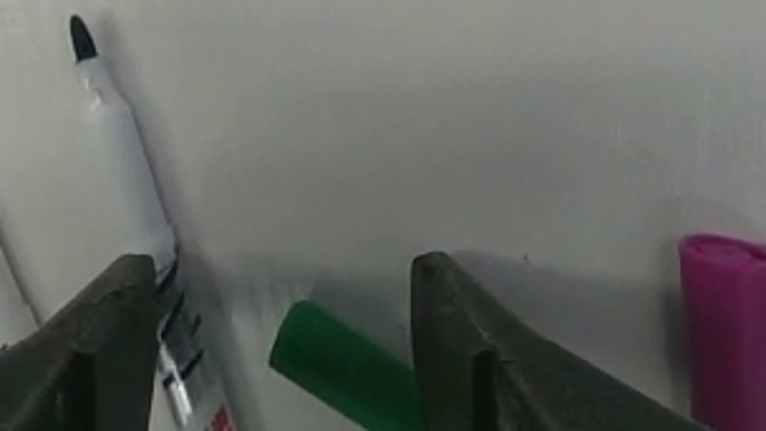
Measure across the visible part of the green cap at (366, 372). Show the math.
True size: about 1.2 cm
Edges: (341, 411), (381, 350)
Size in the image = sqrt((381 - 341)^2 + (411 - 350)^2) = 73 px
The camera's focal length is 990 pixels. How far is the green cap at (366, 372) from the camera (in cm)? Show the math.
Depth = focal length * true size / size in the image = 990 * 1.2 / 73 = 16.3 cm
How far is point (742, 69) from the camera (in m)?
0.127
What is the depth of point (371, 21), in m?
0.139
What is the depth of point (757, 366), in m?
0.132
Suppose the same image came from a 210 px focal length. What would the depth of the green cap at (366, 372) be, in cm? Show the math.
Depth = focal length * true size / size in the image = 210 * 1.2 / 73 = 3.5 cm
